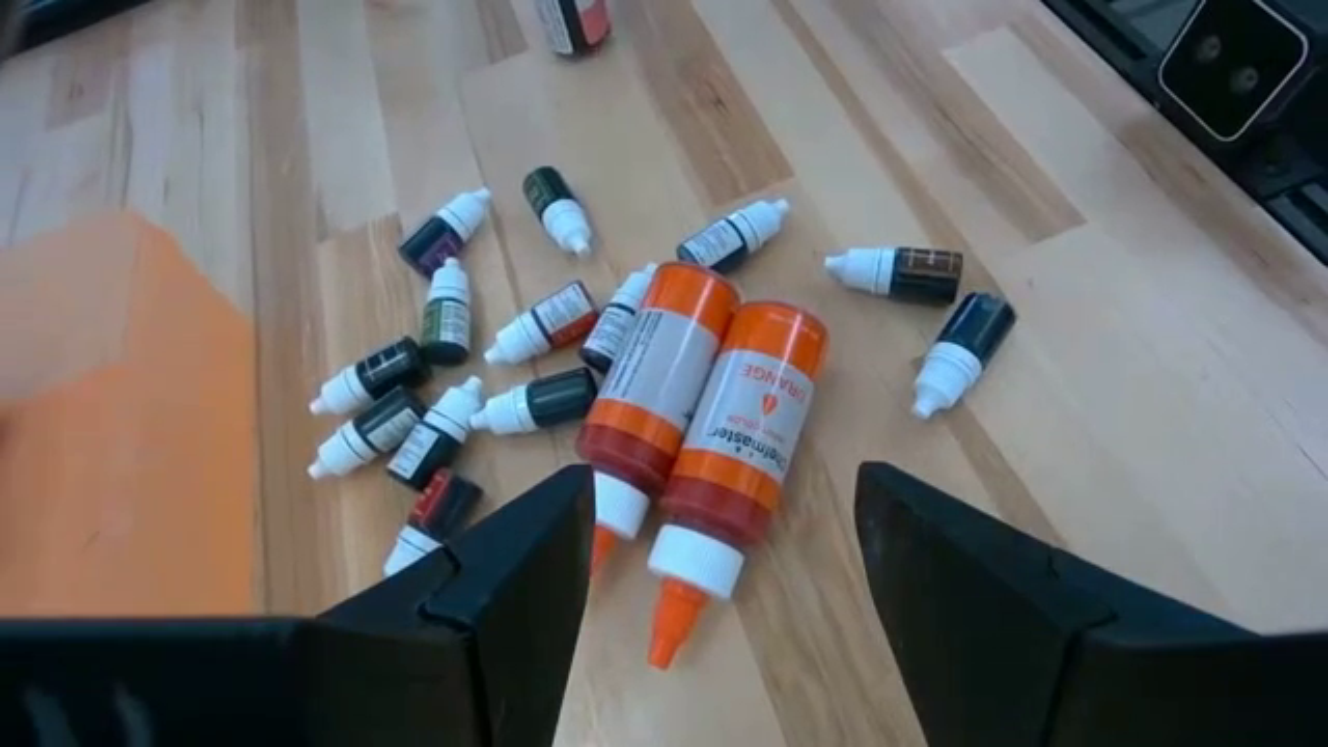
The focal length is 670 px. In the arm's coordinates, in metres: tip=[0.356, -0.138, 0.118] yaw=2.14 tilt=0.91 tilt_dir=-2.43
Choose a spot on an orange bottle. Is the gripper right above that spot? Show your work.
Orange bottle: pixel (721, 490)
Going straight down, the gripper lands at: (772, 637)
Offset right in the image ≈ -0.010 m
Offset up in the image ≈ 0.036 m
Image right, in the arm's axes = (cos(yaw), sin(yaw)) = (cos(2.14), sin(2.14)) = (-0.539, 0.842)
Image up, in the arm's axes = (-sin(yaw), cos(yaw)) = (-0.842, -0.539)
Move = offset right × image right + offset up × image up = -0.010 × (-0.539, 0.842) + 0.036 × (-0.842, -0.539) = (-0.025, -0.028) m
New position = tip + move = (0.356, -0.138) + (-0.025, -0.028) = (0.331, -0.166) m
Length of the move = √((-0.025)² + (-0.028)²) = 0.038 m
Lined up (within 0.02 m)? 0.038 ≥ 0.02, so no
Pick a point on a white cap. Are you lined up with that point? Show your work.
White cap: pixel (694, 559)
Going straight down, the gripper lands at: (772, 637)
Offset right in the image ≈ -0.020 m
Offset up in the image ≈ 0.017 m
Image right, in the arm's axes = (cos(yaw), sin(yaw)) = (cos(2.14), sin(2.14)) = (-0.539, 0.842)
Image up, in the arm's axes = (-sin(yaw), cos(yaw)) = (-0.842, -0.539)
Move = offset right × image right + offset up × image up = -0.020 × (-0.539, 0.842) + 0.017 × (-0.842, -0.539) = (-0.004, -0.026) m
New position = tip + move = (0.356, -0.138) + (-0.004, -0.026) = (0.352, -0.164) m
Length of the move = √((-0.004)² + (-0.026)²) = 0.026 m
Lined up (within 0.02 m)? 0.026 ≥ 0.02, so no
